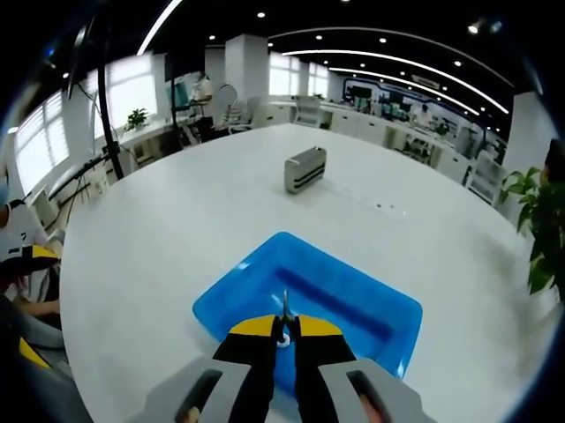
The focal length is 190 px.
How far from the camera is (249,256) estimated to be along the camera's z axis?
17.1cm

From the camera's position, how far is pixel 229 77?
2.835 metres

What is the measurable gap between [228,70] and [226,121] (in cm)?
224.1

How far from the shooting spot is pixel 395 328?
14.6 centimetres

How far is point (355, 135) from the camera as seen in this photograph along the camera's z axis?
2175 millimetres

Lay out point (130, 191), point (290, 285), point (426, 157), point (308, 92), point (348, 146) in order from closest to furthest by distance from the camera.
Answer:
point (290, 285)
point (130, 191)
point (348, 146)
point (426, 157)
point (308, 92)

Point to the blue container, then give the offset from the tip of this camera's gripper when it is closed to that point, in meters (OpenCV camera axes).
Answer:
[231, 295], offset (-0.053, 0.003, 0.033)

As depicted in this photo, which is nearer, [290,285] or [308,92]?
[290,285]

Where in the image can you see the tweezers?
(284, 307)

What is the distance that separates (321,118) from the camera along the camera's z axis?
2.442m

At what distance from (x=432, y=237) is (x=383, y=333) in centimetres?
23.1

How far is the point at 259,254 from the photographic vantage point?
0.580 feet

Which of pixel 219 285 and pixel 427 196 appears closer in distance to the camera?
pixel 219 285

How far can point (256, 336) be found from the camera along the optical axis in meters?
0.075

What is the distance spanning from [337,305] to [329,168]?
37.0 centimetres

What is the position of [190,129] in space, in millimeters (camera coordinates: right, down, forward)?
(-1091, -1115, 1746)

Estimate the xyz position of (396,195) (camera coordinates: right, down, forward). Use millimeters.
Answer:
(264, -72, 381)

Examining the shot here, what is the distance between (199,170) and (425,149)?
4.296 metres

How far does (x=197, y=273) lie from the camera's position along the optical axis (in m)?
0.209
